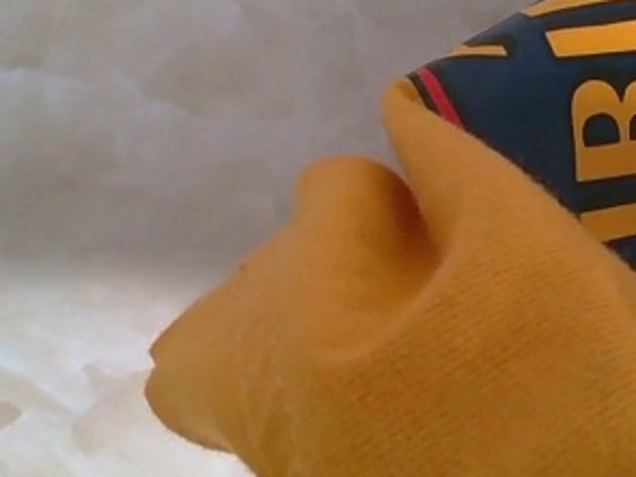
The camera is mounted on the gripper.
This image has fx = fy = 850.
Input: So how far is the spot at pixel [9, 430] from the spot at pixel [318, 7], in inches?
Output: 4.6
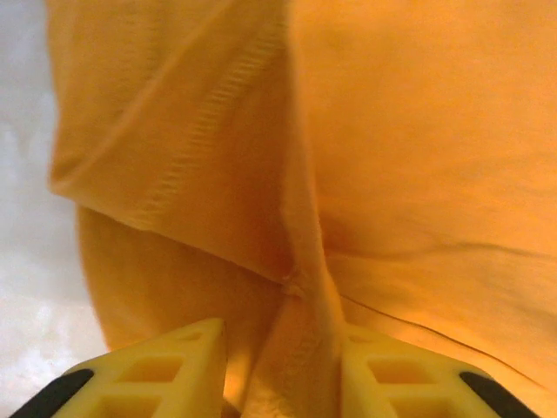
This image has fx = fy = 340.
Input: So how far is the spot at pixel [348, 394] from the spot at pixel [398, 351], in inches?
Output: 0.7
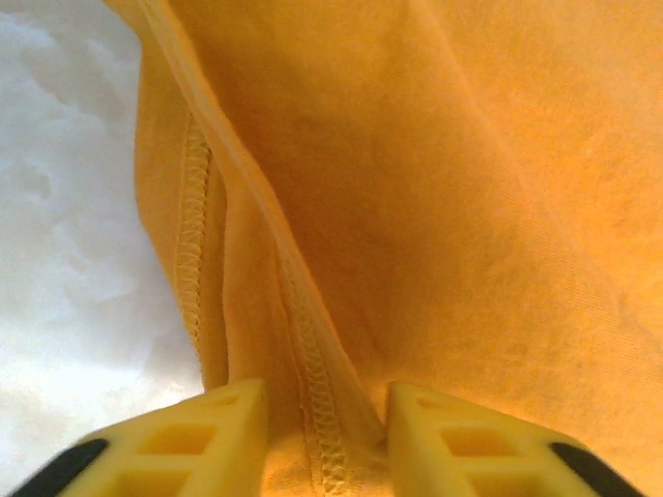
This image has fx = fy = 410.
Input: So how far is the spot at pixel [623, 106] from the spot at pixel [188, 319], in inches?
Output: 5.0
